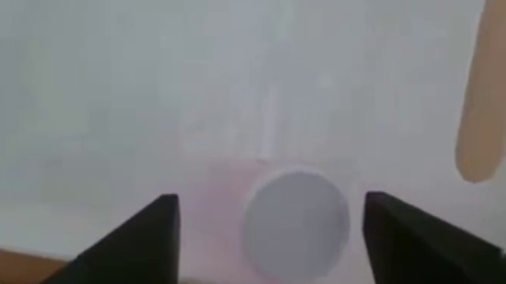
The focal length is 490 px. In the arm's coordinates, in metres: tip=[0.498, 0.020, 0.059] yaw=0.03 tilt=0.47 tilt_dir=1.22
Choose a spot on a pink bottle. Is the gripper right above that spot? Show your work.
Pink bottle: pixel (295, 224)
Going straight down, the gripper lands at: (277, 222)
Gap right in the picture ≈ 0.001 m
Gap up in the picture ≈ 0.000 m
Picture right, in the arm's axes = (cos(yaw), sin(yaw)) = (cos(0.03), sin(0.03)) = (1.000, 0.030)
Picture up, in the arm's axes = (-sin(yaw), cos(yaw)) = (-0.030, 1.000)
Move = gap right · picture right + gap up · picture up = 0.001 · (1.000, 0.030) + 0.000 · (-0.030, 1.000) = (0.001, 0.000) m
Goal = tip + move = (0.498, 0.020) + (0.001, 0.000) = (0.499, 0.020) m
Distance to move = √(0.001² + 0.000²) = 0.001 m
Lined up (within 0.02 m)? 0.001 < 0.02, so yes
